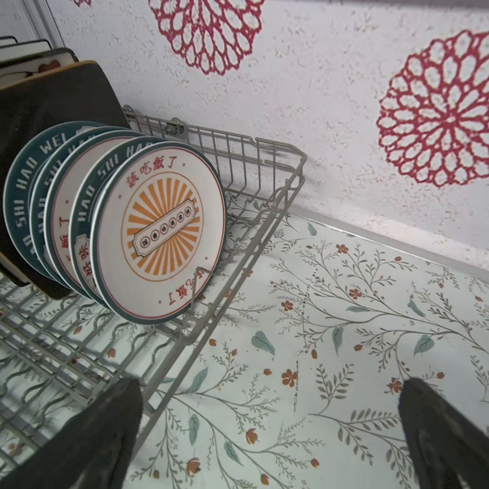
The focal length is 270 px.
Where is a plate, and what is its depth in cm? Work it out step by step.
Position in the image: (159, 214)
Edge pixels: (153, 323), (162, 142)
Size in pixels = √((162 - 153)² + (323 - 142)²) = 181 px
True size ≈ 17.2 cm
Distance = focal length × true size / size in pixels = 270 × 17.2 / 181 = 25.7 cm
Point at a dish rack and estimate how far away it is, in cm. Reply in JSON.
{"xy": [1, 359], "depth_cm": 29.7}
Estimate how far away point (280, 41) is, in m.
0.37
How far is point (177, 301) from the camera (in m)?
0.32
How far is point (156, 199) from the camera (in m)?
0.28
